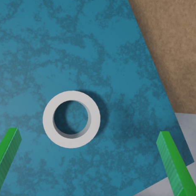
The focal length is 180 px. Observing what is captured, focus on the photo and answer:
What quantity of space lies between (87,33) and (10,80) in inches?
7.86

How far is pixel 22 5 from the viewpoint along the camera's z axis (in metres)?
0.38

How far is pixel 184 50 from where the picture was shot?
2.301 ft

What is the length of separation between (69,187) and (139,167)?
0.545 ft

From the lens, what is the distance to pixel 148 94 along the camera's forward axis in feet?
1.40

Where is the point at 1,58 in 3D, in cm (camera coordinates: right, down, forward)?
(-20.5, -8.5, 36.6)

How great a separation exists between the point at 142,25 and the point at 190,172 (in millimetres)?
1142

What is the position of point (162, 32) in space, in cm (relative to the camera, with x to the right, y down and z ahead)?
(28.0, -28.8, 78.1)

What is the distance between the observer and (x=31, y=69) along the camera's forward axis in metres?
0.38

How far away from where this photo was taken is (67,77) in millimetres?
392

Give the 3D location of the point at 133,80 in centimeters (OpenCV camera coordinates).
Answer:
(8.3, -4.1, 42.2)

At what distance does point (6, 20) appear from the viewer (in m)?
0.37

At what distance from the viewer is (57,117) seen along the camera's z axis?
0.39 metres

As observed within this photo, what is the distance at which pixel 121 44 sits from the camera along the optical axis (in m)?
0.42

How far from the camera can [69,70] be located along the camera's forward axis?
39.3 cm
